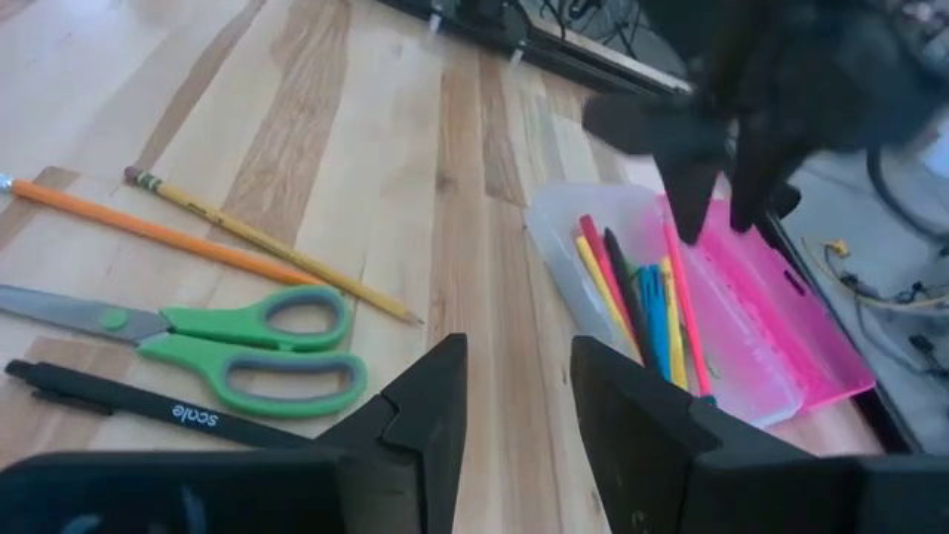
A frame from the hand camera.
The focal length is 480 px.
Query: To centre the black pen @ (100,395) in the photo, should the camera be panned left or right?
Result: Left
Query: Hit the green-handled scissors @ (215,341) from its right side, as seen in the image: would it move toward the picture's middle?
Result: No
Query: Answer true or false: in the wrist camera view, the gripper is to the right of the green-handled scissors @ (215,341).
Result: True
